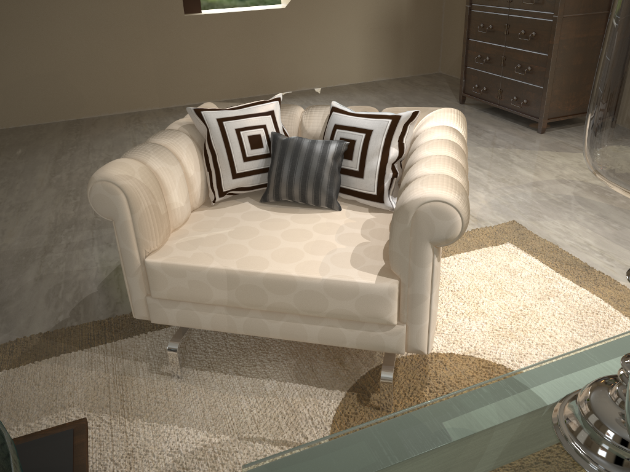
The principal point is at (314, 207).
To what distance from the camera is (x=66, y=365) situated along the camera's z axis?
1.43 metres

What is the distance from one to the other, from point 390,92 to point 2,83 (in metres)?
2.61

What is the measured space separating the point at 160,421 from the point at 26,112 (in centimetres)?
300

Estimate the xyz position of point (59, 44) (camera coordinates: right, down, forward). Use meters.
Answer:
(-1.63, -1.04, 3.48)

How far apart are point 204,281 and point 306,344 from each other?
38 cm

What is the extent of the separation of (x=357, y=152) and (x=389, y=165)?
3.5 inches

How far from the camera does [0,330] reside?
5.23 ft

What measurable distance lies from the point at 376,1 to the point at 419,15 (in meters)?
0.40

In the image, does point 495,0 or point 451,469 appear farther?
point 451,469

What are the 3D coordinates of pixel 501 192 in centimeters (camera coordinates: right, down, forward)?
(80, -6, 234)

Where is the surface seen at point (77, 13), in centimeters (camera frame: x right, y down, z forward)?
(-151, -123, 345)

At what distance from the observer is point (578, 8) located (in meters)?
2.80

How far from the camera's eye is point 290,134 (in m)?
1.60

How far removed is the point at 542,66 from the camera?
293 cm

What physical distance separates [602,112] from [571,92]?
8.87 ft

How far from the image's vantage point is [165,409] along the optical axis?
1.27m

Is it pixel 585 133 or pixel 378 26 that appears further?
pixel 378 26

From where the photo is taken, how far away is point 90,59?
3583 millimetres

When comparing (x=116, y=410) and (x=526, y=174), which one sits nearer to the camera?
(x=116, y=410)

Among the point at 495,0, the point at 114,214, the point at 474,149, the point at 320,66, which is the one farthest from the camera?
the point at 320,66

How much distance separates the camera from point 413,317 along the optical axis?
116 cm

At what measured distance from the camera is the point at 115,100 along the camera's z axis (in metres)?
3.74

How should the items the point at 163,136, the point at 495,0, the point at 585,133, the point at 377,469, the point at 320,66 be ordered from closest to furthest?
the point at 585,133 < the point at 163,136 < the point at 495,0 < the point at 320,66 < the point at 377,469
